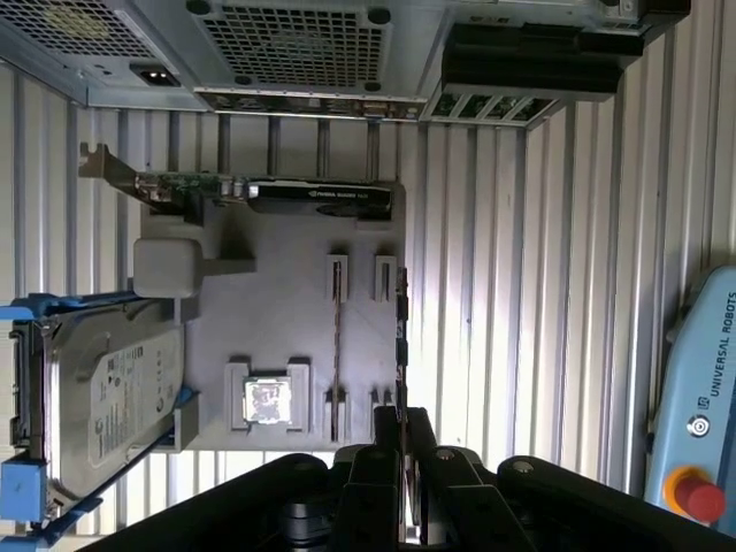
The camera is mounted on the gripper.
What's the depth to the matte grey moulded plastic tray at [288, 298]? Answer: 0.354 meters
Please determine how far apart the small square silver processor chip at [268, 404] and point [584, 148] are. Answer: 0.321 meters
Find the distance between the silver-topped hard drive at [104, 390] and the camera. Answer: 0.246 meters
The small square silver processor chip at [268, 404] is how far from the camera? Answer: 0.347 meters
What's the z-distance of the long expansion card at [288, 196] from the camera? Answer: 0.280 meters
